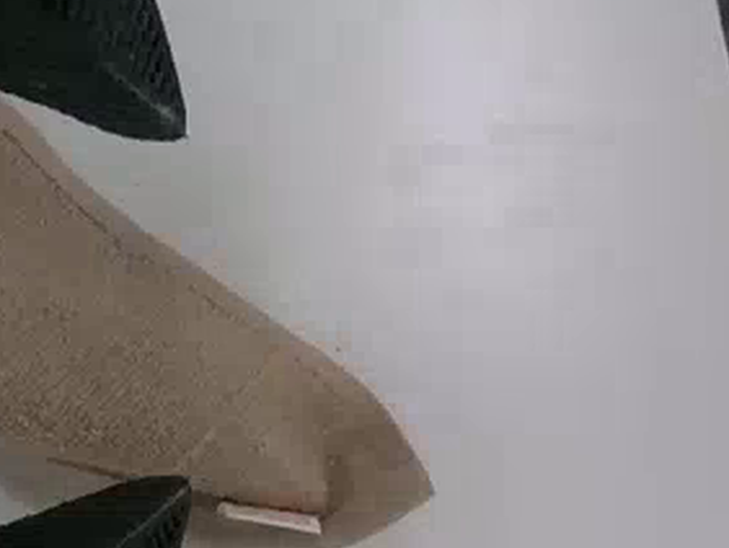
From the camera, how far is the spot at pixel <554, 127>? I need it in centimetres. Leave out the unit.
45.5
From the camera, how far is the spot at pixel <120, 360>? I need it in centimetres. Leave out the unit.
30.4
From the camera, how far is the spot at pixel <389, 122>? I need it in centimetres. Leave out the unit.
41.1
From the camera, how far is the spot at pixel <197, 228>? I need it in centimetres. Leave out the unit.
35.3
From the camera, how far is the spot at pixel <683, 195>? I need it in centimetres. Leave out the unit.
48.2
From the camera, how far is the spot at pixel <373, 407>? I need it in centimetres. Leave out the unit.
31.4
